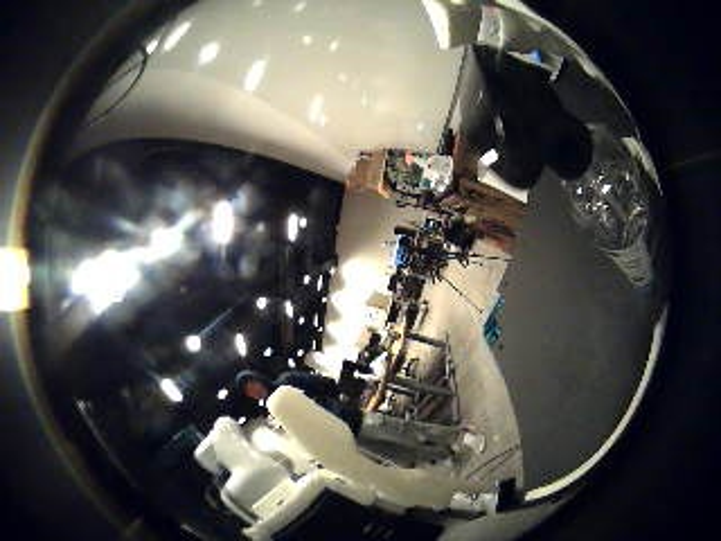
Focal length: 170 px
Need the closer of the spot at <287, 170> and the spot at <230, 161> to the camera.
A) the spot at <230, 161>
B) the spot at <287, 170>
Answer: A
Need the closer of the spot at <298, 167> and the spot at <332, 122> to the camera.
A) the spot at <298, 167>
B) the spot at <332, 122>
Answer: B
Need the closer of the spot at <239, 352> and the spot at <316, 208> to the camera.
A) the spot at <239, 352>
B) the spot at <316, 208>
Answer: A
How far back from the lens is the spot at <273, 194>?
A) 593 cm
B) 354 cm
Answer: B
